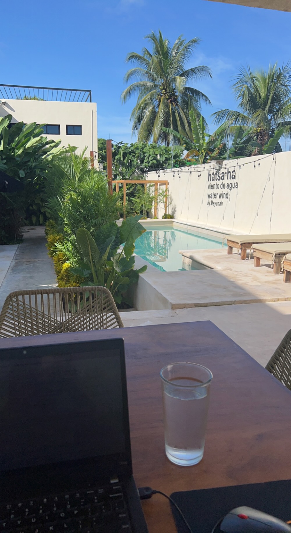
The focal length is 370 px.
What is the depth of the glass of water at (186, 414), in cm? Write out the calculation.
Edge pixels: (185, 362), (185, 466)
Real span ≈ 19.1 cm
Span in the image = 466 − 362 = 104 px
Depth = focal length × real span ÷ span in the image = 370 × 19.1 ÷ 104 = 68.0 cm
